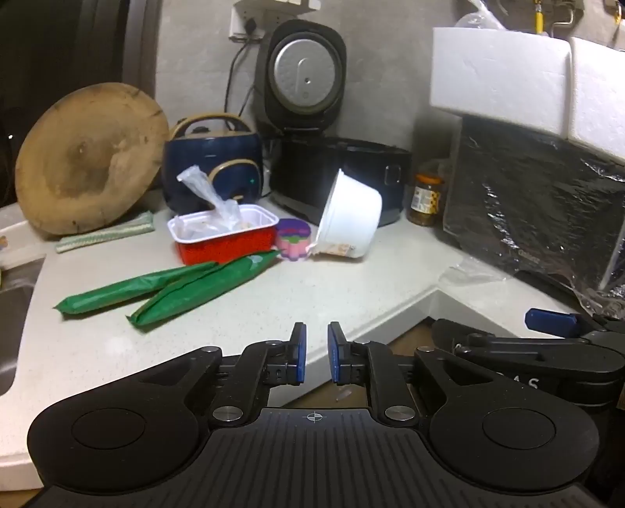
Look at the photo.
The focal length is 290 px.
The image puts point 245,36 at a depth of 58 centimetres.
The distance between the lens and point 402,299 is 39 centimetres.
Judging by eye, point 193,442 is 5 centimetres from the camera.
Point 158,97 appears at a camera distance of 54 centimetres.
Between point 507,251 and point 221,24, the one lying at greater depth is point 221,24.
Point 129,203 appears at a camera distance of 53 centimetres.
